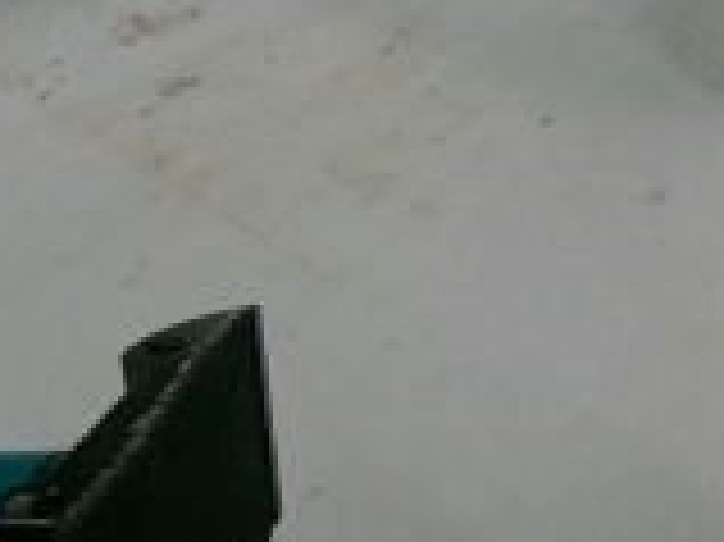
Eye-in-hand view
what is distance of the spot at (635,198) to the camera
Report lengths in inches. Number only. 6.8
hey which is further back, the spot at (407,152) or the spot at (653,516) spot at (407,152)
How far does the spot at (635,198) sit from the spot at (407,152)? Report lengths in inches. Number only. 1.8
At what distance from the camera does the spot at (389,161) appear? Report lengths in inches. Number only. 7.6
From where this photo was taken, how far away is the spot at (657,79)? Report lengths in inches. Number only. 7.7
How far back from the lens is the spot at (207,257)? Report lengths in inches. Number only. 7.2
